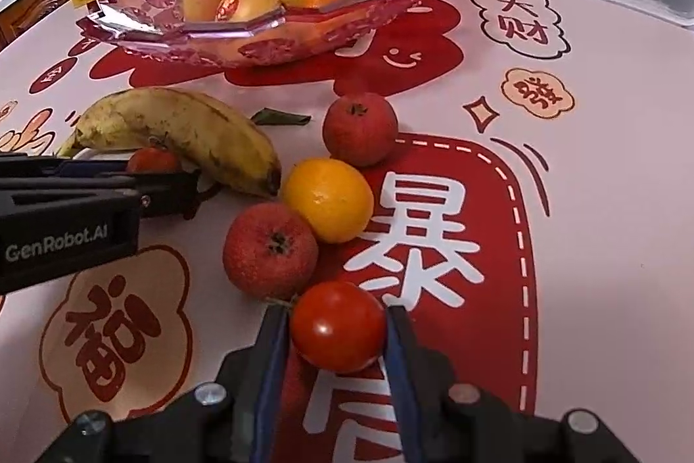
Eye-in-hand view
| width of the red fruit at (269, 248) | 0.033 m |
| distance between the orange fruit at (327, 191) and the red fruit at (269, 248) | 0.031 m |
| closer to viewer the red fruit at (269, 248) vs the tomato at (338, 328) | the tomato |
